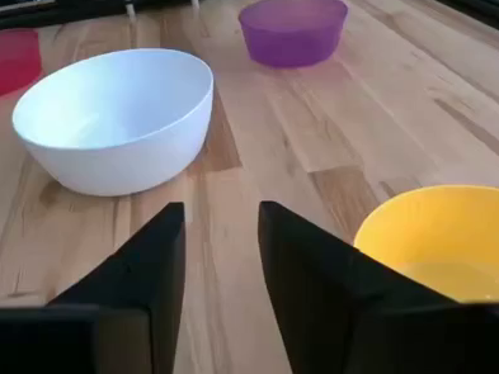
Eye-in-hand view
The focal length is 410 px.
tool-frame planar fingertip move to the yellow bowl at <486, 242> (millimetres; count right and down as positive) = 145, 66
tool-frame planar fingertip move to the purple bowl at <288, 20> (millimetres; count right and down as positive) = 106, -26
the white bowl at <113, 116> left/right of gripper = left
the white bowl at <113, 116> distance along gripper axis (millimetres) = 276
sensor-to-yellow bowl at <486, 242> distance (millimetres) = 214
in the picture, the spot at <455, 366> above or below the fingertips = below
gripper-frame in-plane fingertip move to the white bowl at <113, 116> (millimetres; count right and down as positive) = -82, 52
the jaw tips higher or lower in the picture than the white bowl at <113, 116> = lower
